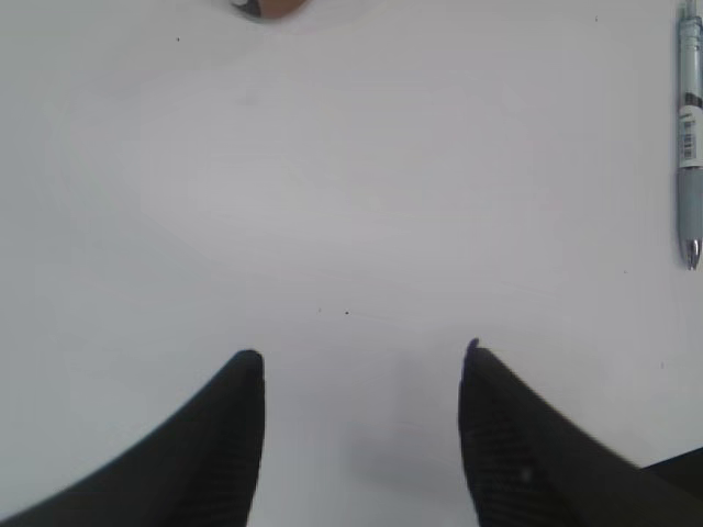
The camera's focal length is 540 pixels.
How far must you still advance to be level with the pen at x=689, y=178? Answer in millimetres. -> 190mm.
How far must the end effector travel sideways and vertically to aim directly at the pen at x=689, y=178? Answer in millimetres. -> Right by 180mm / up by 0mm.
